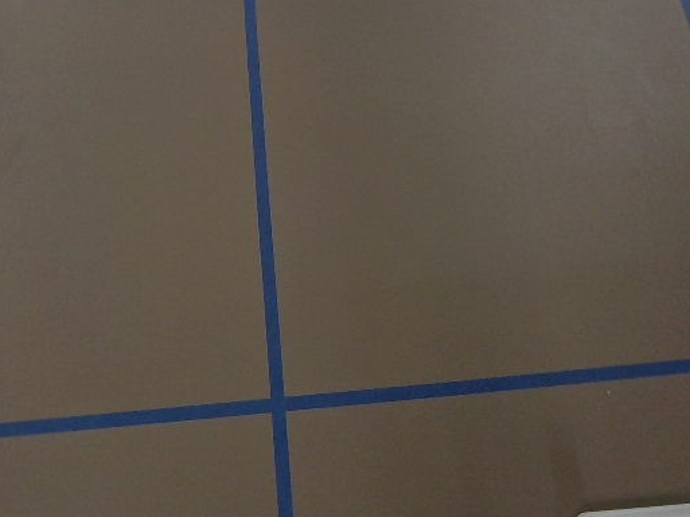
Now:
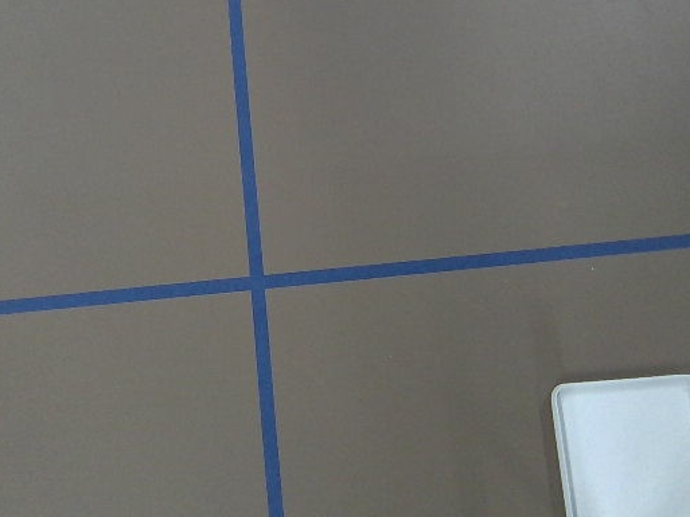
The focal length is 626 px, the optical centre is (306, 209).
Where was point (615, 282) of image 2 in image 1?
[632, 407]
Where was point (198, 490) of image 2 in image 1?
out of view
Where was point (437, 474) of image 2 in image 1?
out of view
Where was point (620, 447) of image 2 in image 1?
out of view
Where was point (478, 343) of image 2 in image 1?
[498, 470]
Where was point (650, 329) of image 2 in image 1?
[668, 457]
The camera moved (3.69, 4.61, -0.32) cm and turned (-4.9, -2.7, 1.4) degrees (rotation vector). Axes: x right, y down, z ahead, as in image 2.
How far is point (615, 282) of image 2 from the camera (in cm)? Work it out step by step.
In image 1: (632, 407)
Lens distortion: small
Without the rotation = (632, 407) rotated by (4.9, 2.7, -1.4) degrees = (667, 346)
Shift in y = 346 - 282 = 64 px
Pixels from centre = 346 - 209 = 137 px
Depth = (focal length * move down - pixels from centre * move ahead) / shift = (626 * 4.61 - 137 * (-0.32)) / 64 = (2885.86 - (-43.84)) / 64 = 2929.7 / 64 = 45.8 cm
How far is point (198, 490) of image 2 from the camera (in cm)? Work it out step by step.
In image 1: out of view, so can't triangulate
Estimated depth: about 42.8 cm
